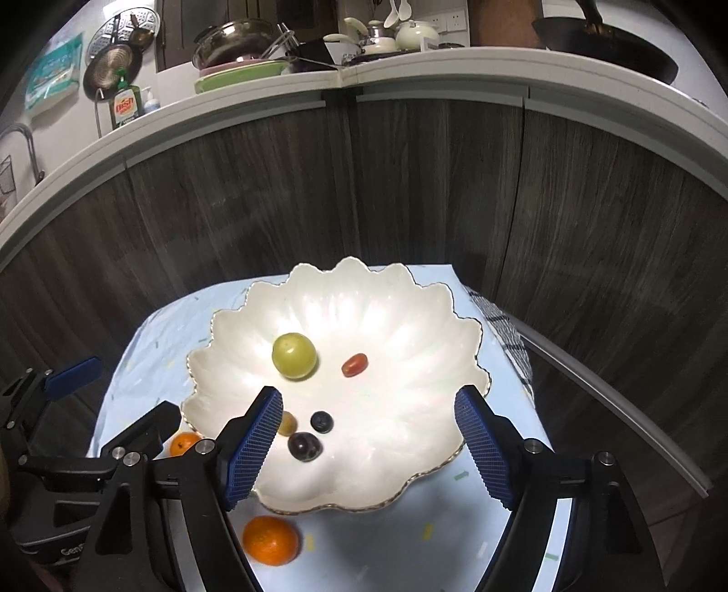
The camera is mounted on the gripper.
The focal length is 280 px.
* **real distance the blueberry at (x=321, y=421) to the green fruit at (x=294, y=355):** 71 millimetres
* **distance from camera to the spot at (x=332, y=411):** 262 millimetres
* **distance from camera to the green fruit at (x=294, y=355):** 271 millimetres
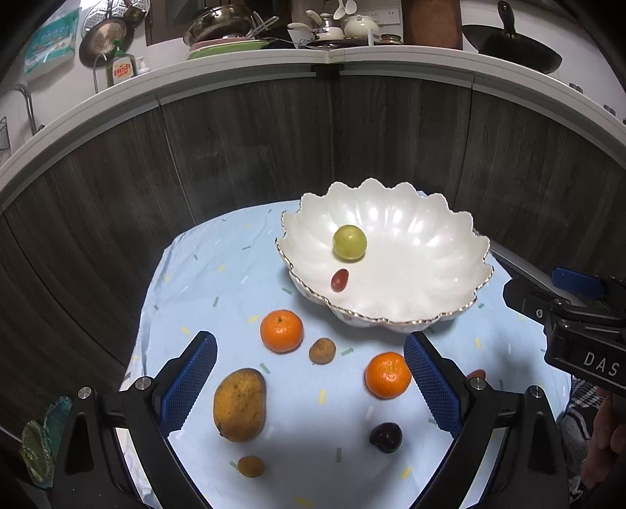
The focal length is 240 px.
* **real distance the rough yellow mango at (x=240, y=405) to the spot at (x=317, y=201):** 303 millimetres
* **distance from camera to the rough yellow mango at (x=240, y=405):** 176 millimetres
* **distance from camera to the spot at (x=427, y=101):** 372 millimetres
